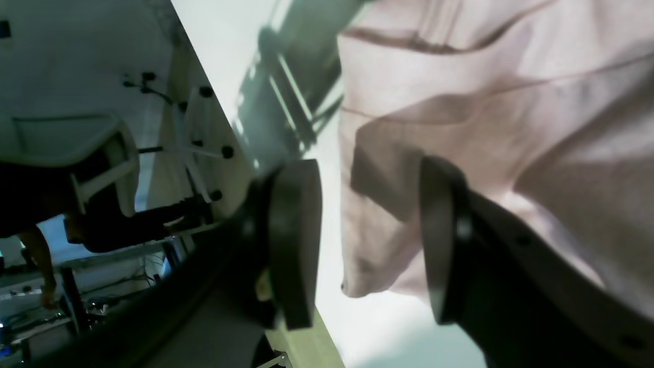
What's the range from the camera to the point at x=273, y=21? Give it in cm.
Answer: 26.1 centimetres.
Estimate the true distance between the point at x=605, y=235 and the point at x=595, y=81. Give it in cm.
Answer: 5.0 centimetres.
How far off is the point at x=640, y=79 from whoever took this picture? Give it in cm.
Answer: 11.2 centimetres.
